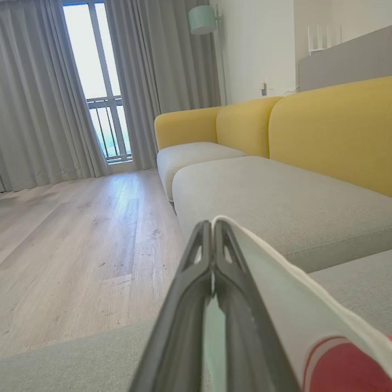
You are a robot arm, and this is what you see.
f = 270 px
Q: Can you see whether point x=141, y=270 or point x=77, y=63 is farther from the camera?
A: Point x=77, y=63.
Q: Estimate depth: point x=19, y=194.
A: 10.2 feet.
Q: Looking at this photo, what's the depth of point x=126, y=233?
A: 5.2 feet.
